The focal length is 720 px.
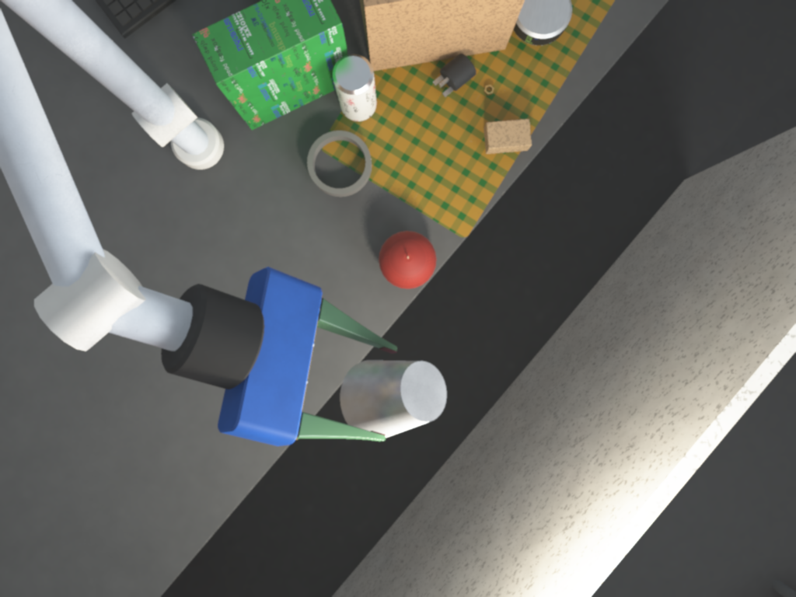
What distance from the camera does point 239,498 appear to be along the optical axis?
3.426ft

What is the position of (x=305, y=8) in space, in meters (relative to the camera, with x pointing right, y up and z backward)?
(-0.110, 0.344, -0.851)

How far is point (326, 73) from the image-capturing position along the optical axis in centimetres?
98.1

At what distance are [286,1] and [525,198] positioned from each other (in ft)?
3.898

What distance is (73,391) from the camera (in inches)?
41.26

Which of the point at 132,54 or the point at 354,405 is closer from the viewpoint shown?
the point at 354,405

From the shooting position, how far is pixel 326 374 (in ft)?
3.441

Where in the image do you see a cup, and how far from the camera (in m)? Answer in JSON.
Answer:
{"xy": [392, 395], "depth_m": 0.656}

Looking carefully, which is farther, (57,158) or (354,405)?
(354,405)

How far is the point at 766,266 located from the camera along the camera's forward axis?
1.011 meters

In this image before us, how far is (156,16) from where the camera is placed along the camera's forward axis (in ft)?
3.485

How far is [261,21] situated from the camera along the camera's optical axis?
0.851m

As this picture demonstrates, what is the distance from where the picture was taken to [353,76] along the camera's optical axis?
0.925 metres

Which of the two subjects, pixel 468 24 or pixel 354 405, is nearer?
pixel 354 405

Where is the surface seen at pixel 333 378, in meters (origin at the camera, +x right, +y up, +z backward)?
(-0.095, -0.117, -1.049)

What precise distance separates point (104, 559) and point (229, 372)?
0.644m

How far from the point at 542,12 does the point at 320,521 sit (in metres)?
1.403

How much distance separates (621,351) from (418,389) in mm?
746
